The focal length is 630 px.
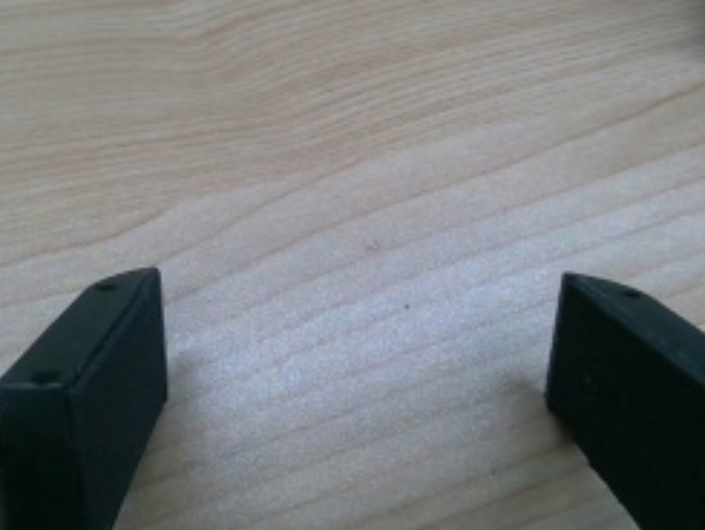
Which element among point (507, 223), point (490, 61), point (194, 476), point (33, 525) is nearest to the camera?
point (33, 525)

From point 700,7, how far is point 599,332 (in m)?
0.13

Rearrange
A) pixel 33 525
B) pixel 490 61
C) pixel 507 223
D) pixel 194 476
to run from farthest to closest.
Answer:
pixel 490 61, pixel 507 223, pixel 194 476, pixel 33 525

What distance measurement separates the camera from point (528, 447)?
107 mm

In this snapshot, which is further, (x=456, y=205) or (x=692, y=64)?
(x=692, y=64)

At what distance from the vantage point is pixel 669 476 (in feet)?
0.23

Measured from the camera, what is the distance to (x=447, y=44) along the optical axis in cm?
15.5

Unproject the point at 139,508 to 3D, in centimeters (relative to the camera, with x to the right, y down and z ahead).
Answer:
(-3.4, 3.9, 9.6)

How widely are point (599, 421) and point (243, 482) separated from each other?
0.178 ft

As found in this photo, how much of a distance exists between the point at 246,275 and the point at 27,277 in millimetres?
42

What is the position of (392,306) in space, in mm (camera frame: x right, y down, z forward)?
(7, 8, 118)

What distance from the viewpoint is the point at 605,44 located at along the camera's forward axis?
159 mm

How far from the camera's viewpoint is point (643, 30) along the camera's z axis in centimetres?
16.2

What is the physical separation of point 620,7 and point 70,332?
6.16 inches

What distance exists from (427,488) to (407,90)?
88mm

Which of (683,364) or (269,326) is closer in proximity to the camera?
(683,364)

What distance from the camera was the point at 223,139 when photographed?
0.442ft

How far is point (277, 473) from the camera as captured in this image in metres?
0.10

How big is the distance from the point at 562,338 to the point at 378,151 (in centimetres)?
6.2

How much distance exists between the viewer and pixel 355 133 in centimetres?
13.8

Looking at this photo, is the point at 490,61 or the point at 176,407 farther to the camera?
the point at 490,61

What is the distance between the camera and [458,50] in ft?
0.51

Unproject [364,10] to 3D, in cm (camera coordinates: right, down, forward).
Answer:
(0.3, -6.4, 15.9)
